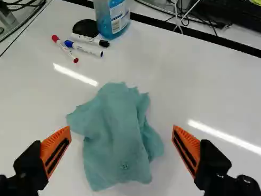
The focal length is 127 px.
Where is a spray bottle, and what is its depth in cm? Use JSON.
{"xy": [112, 5], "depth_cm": 29.8}
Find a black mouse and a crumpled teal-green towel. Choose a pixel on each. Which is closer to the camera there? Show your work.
Black mouse: pixel (85, 28), depth ≈ 39.6 cm
Crumpled teal-green towel: pixel (118, 136), depth ≈ 22.8 cm
Depths: 22.8 < 39.6
Closer to the camera: crumpled teal-green towel
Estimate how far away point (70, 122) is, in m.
0.27
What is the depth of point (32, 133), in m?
0.28
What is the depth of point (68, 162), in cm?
25.6
